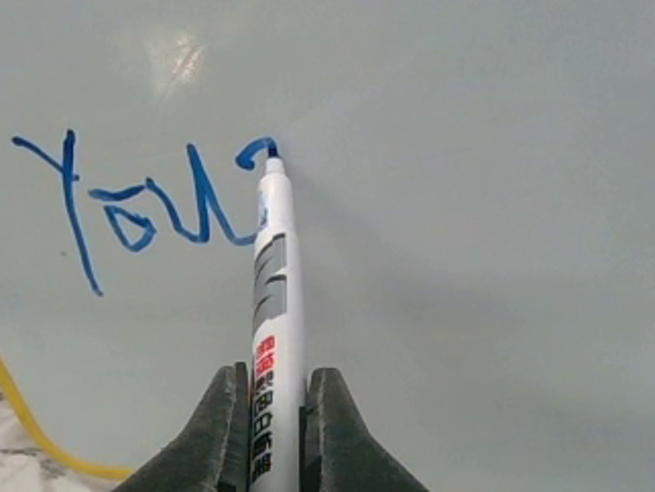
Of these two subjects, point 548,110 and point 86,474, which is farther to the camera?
point 86,474

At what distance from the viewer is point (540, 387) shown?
224mm

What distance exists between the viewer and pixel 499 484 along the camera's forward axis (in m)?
0.253

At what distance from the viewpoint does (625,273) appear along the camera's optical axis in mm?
195

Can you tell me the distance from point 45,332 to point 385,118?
0.141 m

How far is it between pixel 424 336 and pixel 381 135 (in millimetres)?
63

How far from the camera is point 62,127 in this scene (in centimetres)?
20.8

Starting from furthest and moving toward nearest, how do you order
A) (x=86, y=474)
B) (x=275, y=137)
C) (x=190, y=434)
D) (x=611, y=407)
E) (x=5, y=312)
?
(x=86, y=474), (x=5, y=312), (x=611, y=407), (x=275, y=137), (x=190, y=434)

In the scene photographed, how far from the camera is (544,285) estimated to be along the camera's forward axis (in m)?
0.203

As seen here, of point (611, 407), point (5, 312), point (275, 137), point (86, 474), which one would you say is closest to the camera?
point (275, 137)

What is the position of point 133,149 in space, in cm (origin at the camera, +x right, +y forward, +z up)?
(-5.0, 20.7, 2.5)

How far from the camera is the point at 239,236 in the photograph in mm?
217

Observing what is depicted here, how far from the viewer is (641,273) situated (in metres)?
0.194

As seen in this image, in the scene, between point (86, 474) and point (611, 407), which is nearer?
point (611, 407)

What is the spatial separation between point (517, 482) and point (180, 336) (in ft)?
0.381

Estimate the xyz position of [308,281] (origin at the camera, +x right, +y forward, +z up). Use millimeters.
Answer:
(-5, 220, -10)

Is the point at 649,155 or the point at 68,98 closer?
the point at 649,155

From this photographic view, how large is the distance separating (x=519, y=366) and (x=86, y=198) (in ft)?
0.423

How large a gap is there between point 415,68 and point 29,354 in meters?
0.169

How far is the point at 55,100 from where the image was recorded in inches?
8.02

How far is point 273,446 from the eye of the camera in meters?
0.117

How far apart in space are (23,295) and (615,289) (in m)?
0.176

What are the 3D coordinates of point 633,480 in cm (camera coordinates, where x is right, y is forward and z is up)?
(9.3, 23.7, -7.1)
